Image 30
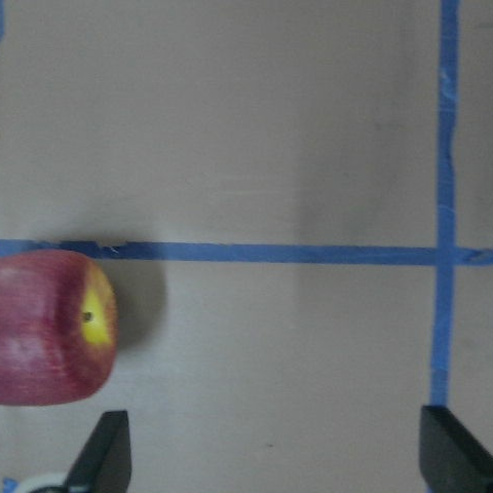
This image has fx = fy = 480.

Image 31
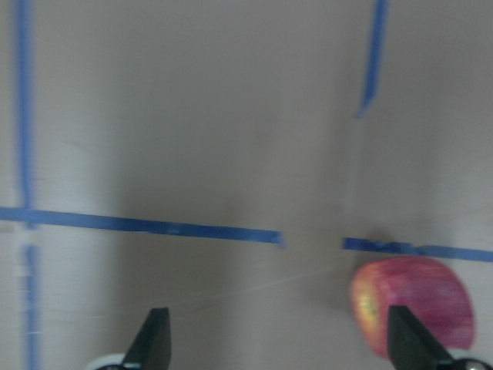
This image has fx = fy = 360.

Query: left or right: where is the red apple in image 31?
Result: right
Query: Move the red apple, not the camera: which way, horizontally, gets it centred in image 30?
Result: right
